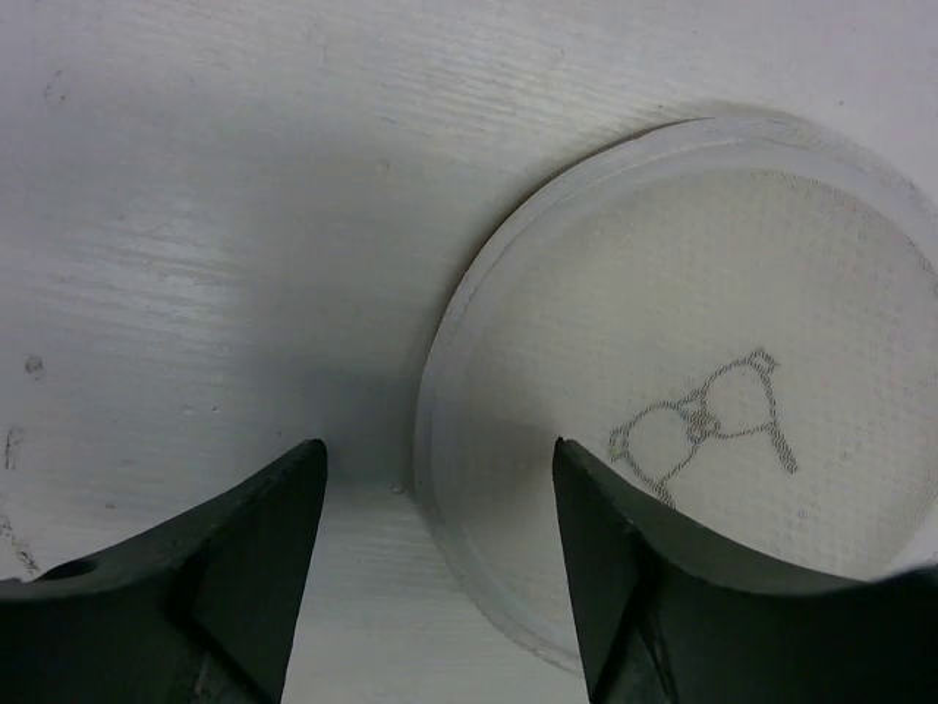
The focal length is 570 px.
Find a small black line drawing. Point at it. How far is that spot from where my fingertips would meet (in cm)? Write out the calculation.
Where the fingertips would meet: at (446, 451), depth: about 14.8 cm
Small black line drawing: at (705, 426), depth: about 17.3 cm
Ahead = object depth - fingertip depth = 17.3 - 14.8 = 2.5 cm
Right of the fingertips: about 7.7 cm
Down from the fingertips: about -0.3 cm
Total distance = sqrt(ahead^2 + right^2 + down^2) = sqrt(2.5^2 + 7.7^2 + (-0.3)^2) = 8.1 cm
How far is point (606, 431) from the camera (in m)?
0.167
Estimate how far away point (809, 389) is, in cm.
17.6
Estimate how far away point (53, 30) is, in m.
0.110
